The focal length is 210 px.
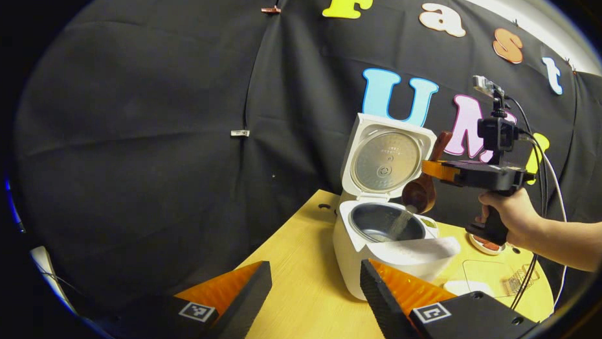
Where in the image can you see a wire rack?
(520, 279)

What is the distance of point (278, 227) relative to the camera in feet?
3.761

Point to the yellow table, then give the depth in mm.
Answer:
[300, 315], 322 mm

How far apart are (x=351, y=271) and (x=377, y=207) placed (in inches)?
9.93

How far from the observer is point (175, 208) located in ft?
2.273

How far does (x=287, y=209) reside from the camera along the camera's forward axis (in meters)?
1.107

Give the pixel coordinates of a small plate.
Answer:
[484,245]

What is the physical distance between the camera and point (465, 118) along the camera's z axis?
0.662m

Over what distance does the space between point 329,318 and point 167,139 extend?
74.4 cm

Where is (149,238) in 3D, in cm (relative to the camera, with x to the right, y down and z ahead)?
(-57.6, 29.1, 58.3)

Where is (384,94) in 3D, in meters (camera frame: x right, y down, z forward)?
(0.347, -0.361, 0.766)

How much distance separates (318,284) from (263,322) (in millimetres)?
175

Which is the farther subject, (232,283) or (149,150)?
(149,150)

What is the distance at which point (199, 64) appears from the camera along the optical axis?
594 mm

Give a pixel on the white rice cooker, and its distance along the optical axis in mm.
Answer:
[346, 245], 431 mm

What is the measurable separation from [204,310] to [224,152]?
34.94 inches

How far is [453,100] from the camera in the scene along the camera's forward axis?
2.176 feet

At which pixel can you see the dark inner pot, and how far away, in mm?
(377, 222), 580 mm

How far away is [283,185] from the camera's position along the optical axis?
1.057 m

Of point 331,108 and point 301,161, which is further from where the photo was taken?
point 301,161

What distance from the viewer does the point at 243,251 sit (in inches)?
45.38

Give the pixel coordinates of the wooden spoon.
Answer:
(420,192)

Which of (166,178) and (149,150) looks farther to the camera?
(166,178)
